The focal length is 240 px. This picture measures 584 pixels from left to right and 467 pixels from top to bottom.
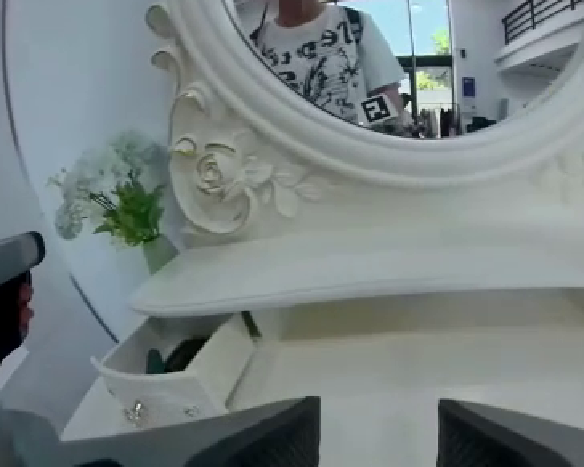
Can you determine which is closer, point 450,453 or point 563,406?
point 450,453

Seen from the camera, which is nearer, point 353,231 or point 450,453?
point 450,453

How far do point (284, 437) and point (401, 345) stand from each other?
19.5 centimetres

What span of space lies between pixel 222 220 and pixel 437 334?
0.305m

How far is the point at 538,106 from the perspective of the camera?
0.166 m

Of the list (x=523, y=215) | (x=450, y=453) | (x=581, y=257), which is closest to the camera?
(x=450, y=453)

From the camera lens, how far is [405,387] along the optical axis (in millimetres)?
169

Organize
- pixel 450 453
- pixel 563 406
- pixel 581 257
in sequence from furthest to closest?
pixel 581 257 → pixel 563 406 → pixel 450 453

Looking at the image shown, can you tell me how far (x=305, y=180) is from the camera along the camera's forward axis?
0.283 m

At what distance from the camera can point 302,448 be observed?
0.069 meters

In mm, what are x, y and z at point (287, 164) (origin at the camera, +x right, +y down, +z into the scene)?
(-6, -77, 282)

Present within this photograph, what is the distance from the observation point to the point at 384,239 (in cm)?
24.9

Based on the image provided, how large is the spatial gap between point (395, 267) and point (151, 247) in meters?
0.350

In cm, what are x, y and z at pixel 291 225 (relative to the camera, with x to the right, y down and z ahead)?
(-0.1, -1.0, 31.3)

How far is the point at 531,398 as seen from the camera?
105mm

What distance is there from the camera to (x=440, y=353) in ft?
0.610

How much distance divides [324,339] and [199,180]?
23.9cm

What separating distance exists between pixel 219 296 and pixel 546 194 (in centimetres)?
37.0

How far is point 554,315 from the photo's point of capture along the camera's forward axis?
159 mm

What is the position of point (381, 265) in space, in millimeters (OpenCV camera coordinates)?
(77, 27, 202)

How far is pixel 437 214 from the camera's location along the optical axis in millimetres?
240

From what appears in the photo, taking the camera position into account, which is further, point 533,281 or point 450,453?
point 533,281

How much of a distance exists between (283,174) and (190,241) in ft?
0.608
